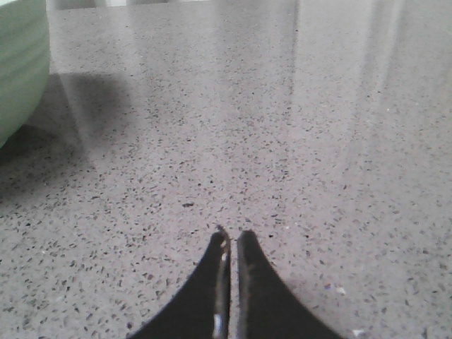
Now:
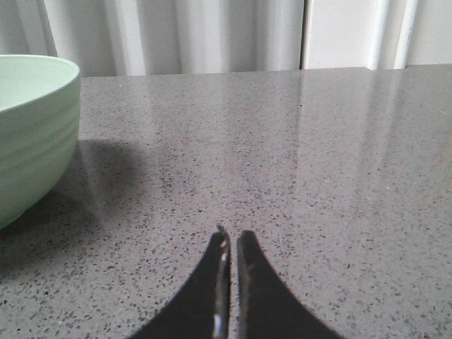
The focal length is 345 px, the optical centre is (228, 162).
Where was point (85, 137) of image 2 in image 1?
[64, 70]
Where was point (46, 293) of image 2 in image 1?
[28, 224]
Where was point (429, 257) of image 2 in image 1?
[429, 175]
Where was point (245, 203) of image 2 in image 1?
[236, 130]
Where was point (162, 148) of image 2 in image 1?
[147, 79]
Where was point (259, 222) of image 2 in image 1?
[251, 148]
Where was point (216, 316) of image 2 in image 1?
on the gripper
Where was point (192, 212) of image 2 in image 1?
[180, 141]
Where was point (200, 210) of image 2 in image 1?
[189, 140]
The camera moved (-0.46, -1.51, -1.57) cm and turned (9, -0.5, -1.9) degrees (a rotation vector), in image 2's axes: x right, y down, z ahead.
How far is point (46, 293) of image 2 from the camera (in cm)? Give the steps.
Same point in image 1: (28, 224)
Lens distortion: small
Corrected for the turn = (28, 224) rotated by (-9, 0.5, 1.9) degrees = (21, 275)
Shift in x = 21 − 46 = -25 px
Pixels from centre = 21 − 228 = -207 px
Depth = (focal length × move right − pixels from centre × move ahead) / shift = (345 × (-0.46) − (-207) × (-1.57)) / (-25) = (-158.7 − 324.99) / (-25) = -483.69 / (-25) = 19.3 cm
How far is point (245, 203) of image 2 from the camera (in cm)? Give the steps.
Same point in image 1: (236, 130)
Lens distortion: small
Corrected for the turn = (236, 130) rotated by (-9, 0.5, 1.9) degrees = (239, 185)
Shift in y = 185 − 203 = -18 px
Pixels from centre = 185 − 162 = 23 px
Depth = (focal length × move down − pixels from centre × move ahead) / shift = (345 × (-1.51) − 23 × (-1.57)) / (-18) = (-520.95 − (-36.11)) / (-18) = -484.84 / (-18) = 26.9 cm
